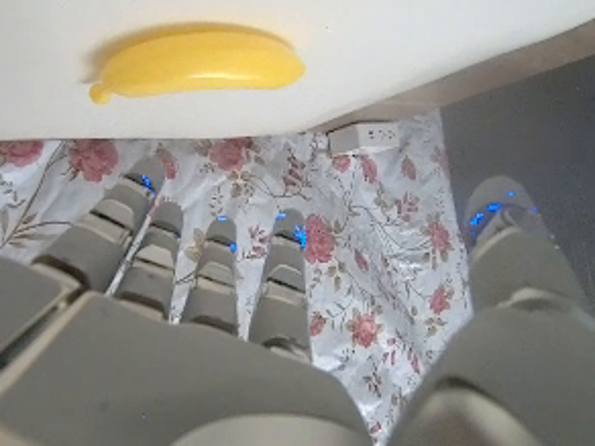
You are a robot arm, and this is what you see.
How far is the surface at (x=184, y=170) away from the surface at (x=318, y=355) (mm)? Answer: 336 mm
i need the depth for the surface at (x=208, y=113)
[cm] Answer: 50.8 cm
